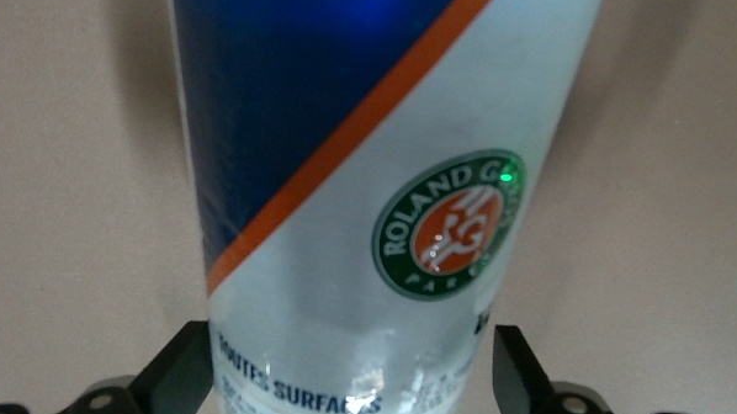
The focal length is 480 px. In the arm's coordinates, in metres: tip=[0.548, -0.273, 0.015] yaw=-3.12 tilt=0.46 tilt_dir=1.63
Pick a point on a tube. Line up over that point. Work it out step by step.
Tube: pixel (369, 143)
Spot straight below the gripper: (354, 299)
Gap right in the image ≈ 0.009 m
Gap up in the image ≈ 0.108 m
Image right, in the arm's axes = (cos(yaw), sin(yaw)) = (cos(-3.12), sin(-3.12)) = (-1.000, -0.022)
Image up, in the arm's axes = (-sin(yaw), cos(yaw)) = (0.022, -1.000)
Move = gap right * image right + gap up * image up = 0.009 * (-1.000, -0.022) + 0.108 * (0.022, -1.000) = (-0.007, -0.108) m
Target = tip + move = (0.548, -0.273) + (-0.007, -0.108) = (0.541, -0.381) m
Distance to move = sqrt((-0.007)^2 + (-0.108)^2) = 0.108 m
Lined up before the move (within 0.02 m)? 0.108 >= 0.02, so no
